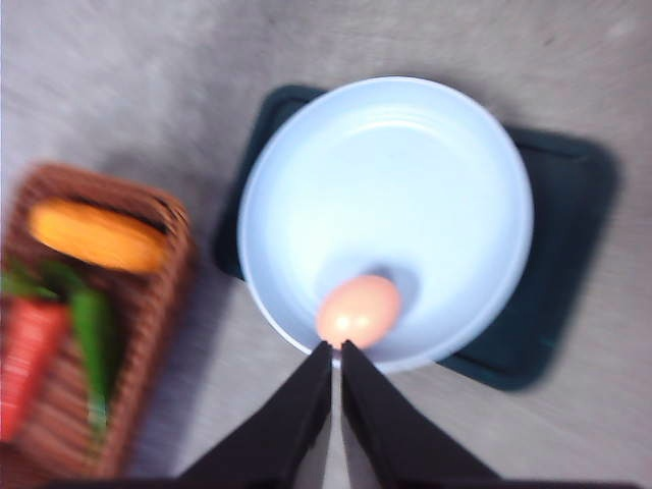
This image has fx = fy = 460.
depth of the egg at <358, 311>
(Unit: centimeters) About 28.5 centimeters.
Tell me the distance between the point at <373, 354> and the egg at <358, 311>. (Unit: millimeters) About 36 millimeters.
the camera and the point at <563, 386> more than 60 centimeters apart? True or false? False.
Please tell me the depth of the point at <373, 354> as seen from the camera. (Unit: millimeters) About 301 millimeters.
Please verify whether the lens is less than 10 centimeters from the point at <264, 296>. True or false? False.
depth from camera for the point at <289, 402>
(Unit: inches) About 3.5 inches.
